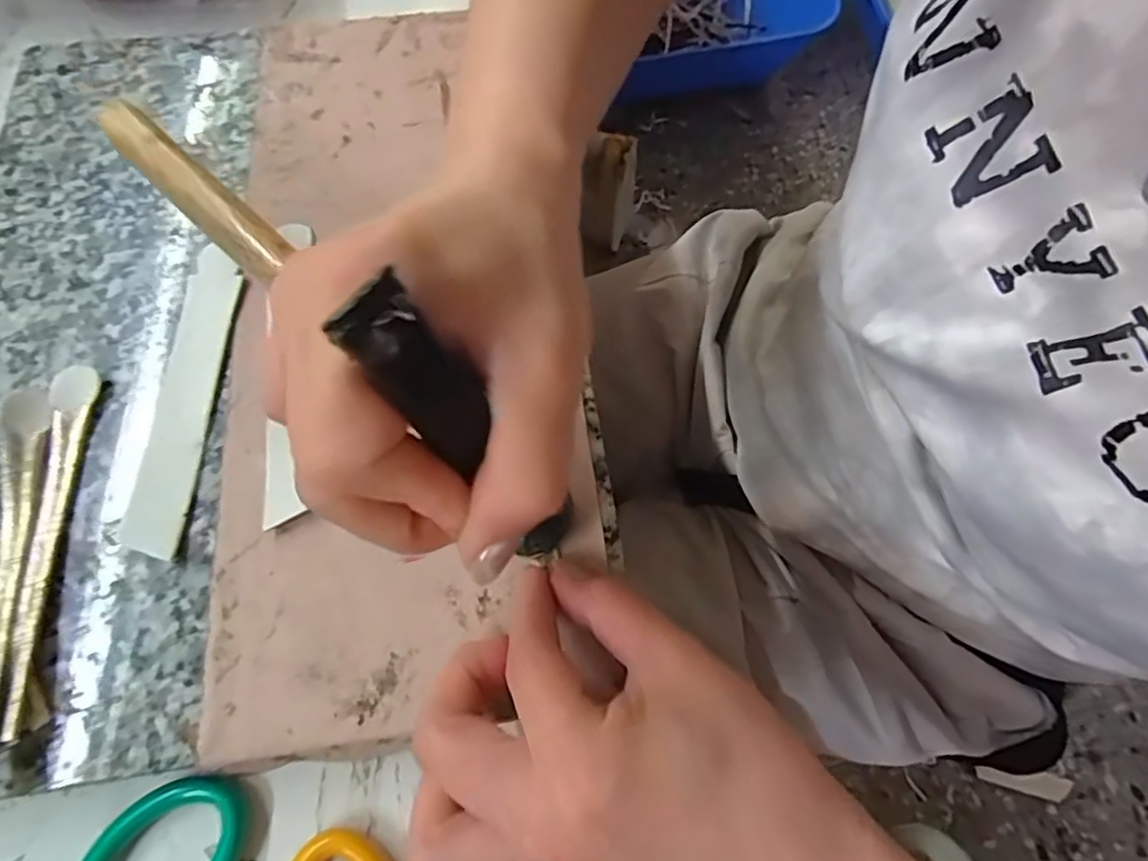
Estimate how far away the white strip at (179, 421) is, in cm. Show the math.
Opposite edges: (229, 258), (145, 555)
True size ≈ 13.0 cm
Size in pixels = sqrt((229 - 145)^2 + (555 - 258)^2) = 309 px
Focal length ≈ 640 px
Depth = focal length * true size / size in pixels = 640 * 13.0 / 309 = 26.9 cm
